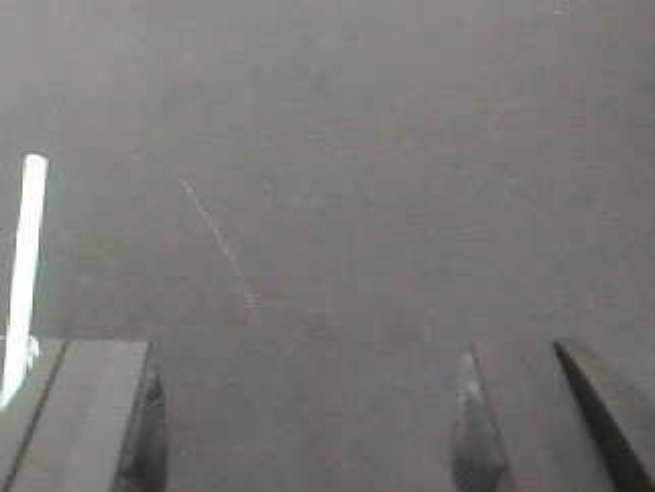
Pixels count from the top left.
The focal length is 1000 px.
<question>The surface at column 226, row 295 and the surface at column 104, row 131: which is further from the camera?
A) the surface at column 104, row 131 B) the surface at column 226, row 295</question>
<answer>A)</answer>
<question>depth check: the surface at column 324, row 342 beyond the surface at column 273, row 1?
A) Yes B) No</question>
<answer>B)</answer>
<question>Checking: how far is the surface at column 19, row 456 from my camera right now?
A) 97 mm B) 53 mm</question>
<answer>A)</answer>
<question>Along the viewing direction, how far away is the surface at column 481, row 240?
A) 609 mm B) 326 mm</question>
<answer>B)</answer>
<question>What distance separates the surface at column 234, row 391 from the camera?
A) 305 mm B) 78 mm C) 154 mm</question>
<answer>A)</answer>
<question>Not the pixel distance, the real one: how far is the surface at column 481, row 240 from the surface at column 273, row 1?
A) 575 mm B) 1088 mm C) 304 mm D) 161 mm</question>
<answer>D)</answer>
